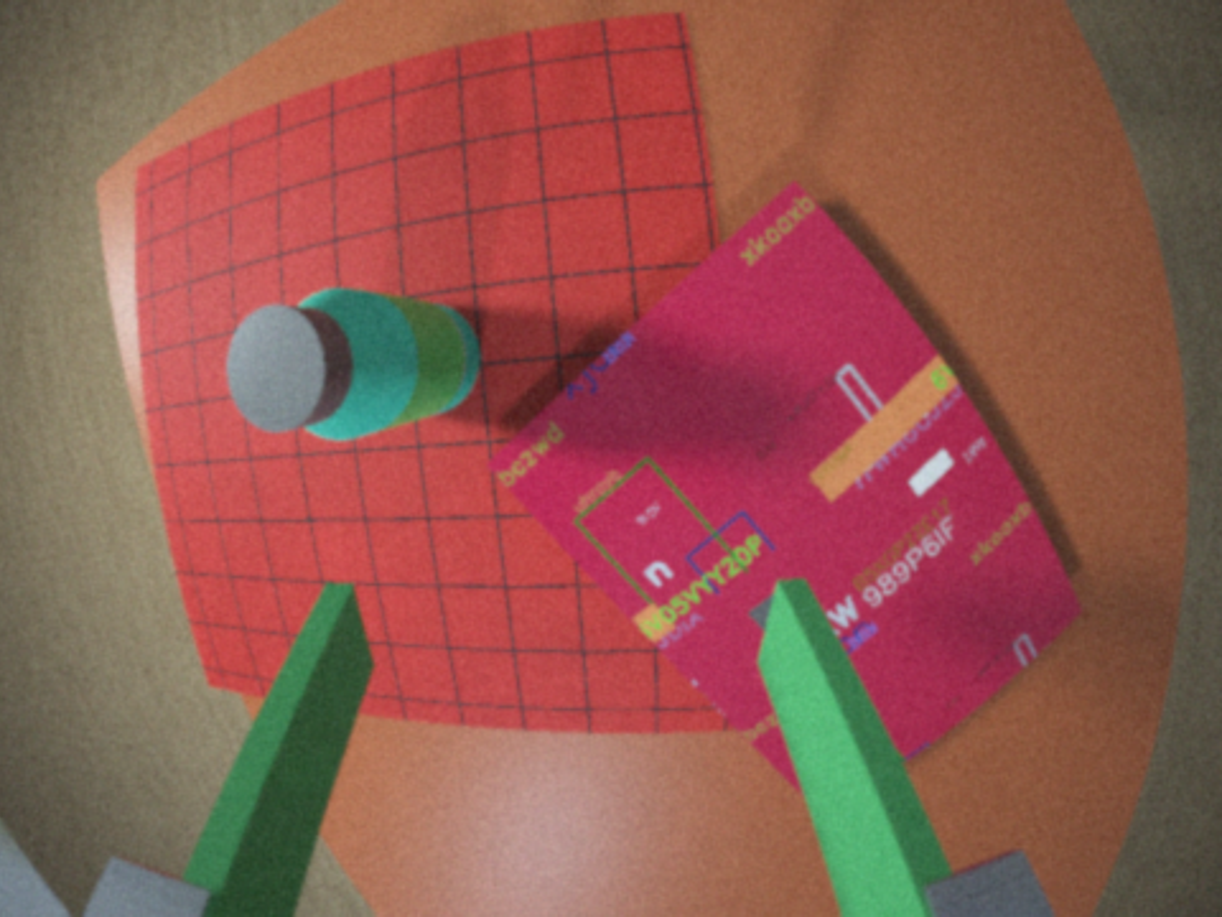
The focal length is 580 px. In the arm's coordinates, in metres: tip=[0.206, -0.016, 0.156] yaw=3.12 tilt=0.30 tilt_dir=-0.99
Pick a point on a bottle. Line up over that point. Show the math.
Bottle: pixel (350, 362)
Where the gripper would land: (612, 503)
Error right in the picture ~ -0.056 m
Error up in the picture ~ 0.051 m
Picture right, in the arm's axes = (cos(yaw), sin(yaw)) = (cos(3.12), sin(3.12)) = (-1.000, 0.022)
Picture up, in the arm's axes = (-sin(yaw), cos(yaw)) = (-0.022, -1.000)
Move = error right * picture right + error up * picture up = -0.056 * (-1.000, 0.022) + 0.051 * (-0.022, -1.000) = (0.055, -0.052) m
New position = tip + move = (0.206, -0.016) + (0.055, -0.052) = (0.261, -0.068) m
Length of the move = sqrt(0.055**2 + (-0.052)**2) = 0.076 m
Lined up before the move (within 0.02 m)? 0.076 >= 0.02, so no
